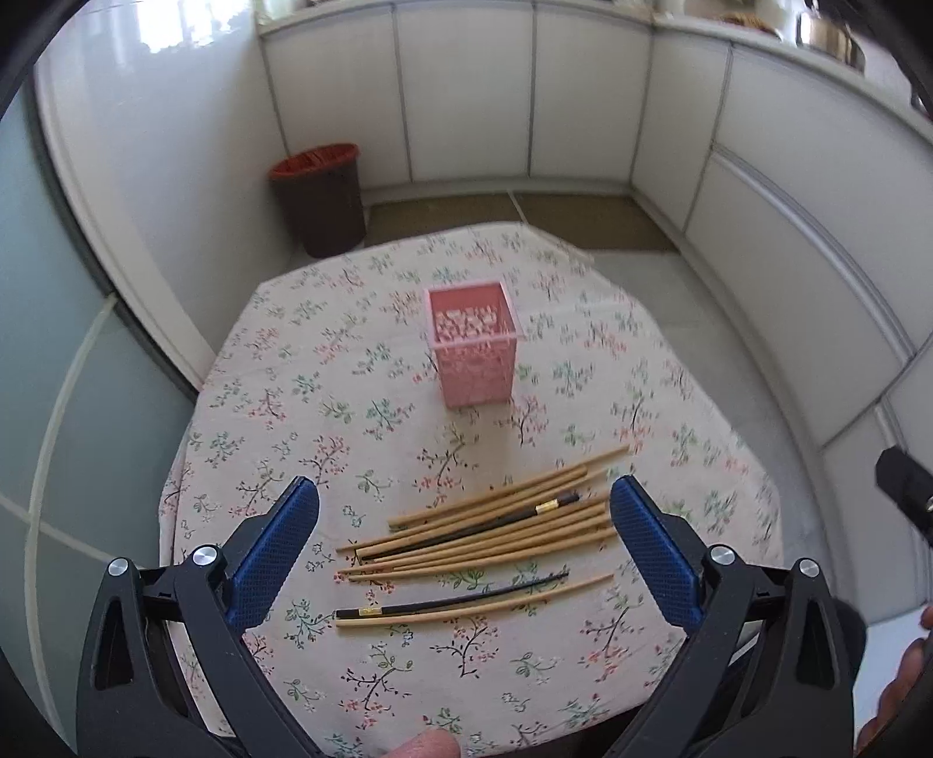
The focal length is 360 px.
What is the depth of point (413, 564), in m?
0.277
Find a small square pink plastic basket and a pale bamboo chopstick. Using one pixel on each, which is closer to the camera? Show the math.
Small square pink plastic basket: pixel (477, 361), depth ≈ 31.2 cm
Pale bamboo chopstick: pixel (568, 543), depth ≈ 27.9 cm
Depths: 27.9 < 31.2
Closer to the camera: pale bamboo chopstick
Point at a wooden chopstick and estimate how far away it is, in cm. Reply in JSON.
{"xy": [481, 609], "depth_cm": 25.0}
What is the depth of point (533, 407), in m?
0.367
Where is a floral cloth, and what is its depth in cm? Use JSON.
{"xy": [322, 385], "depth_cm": 39.3}
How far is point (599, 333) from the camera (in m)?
0.426
